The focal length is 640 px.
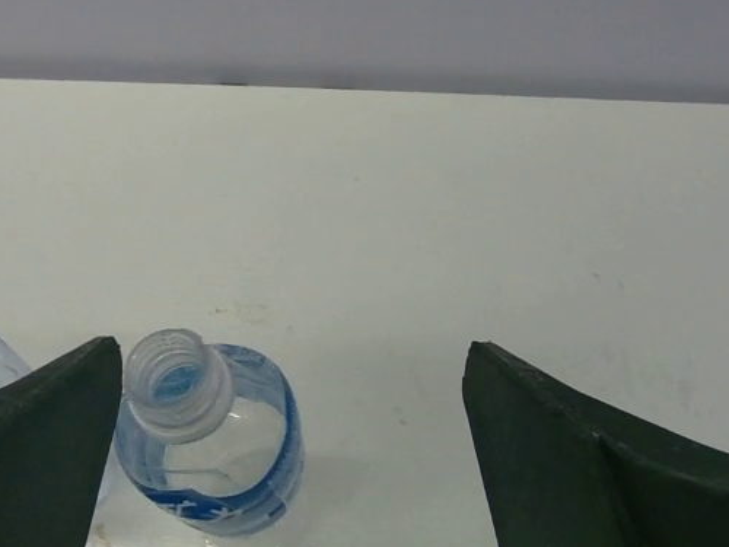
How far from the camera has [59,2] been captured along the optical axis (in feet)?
1.490

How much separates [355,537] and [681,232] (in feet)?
1.037

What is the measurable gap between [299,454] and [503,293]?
22.9 cm

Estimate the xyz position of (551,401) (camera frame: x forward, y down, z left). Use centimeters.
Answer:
(10.6, 2.1, -3.0)

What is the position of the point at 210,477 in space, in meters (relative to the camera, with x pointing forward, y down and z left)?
(0.203, 0.067, 0.050)

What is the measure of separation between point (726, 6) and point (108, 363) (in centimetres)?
50.9

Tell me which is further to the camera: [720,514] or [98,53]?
[98,53]

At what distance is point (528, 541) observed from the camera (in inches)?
4.39

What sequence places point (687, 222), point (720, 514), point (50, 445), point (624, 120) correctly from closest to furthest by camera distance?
point (720, 514) → point (50, 445) → point (687, 222) → point (624, 120)

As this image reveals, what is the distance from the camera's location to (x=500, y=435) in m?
0.126

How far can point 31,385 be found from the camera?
104 millimetres

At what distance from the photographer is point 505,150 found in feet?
1.644

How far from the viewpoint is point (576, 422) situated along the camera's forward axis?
0.318 ft

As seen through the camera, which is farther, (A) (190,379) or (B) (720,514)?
(A) (190,379)

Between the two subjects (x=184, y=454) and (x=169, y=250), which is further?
(x=169, y=250)

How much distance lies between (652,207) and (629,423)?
16.82 inches

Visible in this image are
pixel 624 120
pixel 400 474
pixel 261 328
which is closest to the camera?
pixel 400 474

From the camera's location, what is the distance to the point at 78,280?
0.415 m

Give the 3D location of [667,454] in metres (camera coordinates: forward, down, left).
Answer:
(0.085, 0.023, -0.039)

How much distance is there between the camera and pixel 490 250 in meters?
0.454

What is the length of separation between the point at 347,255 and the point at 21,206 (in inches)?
9.54

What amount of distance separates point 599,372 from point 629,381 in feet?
0.059

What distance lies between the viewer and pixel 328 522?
35.3 centimetres
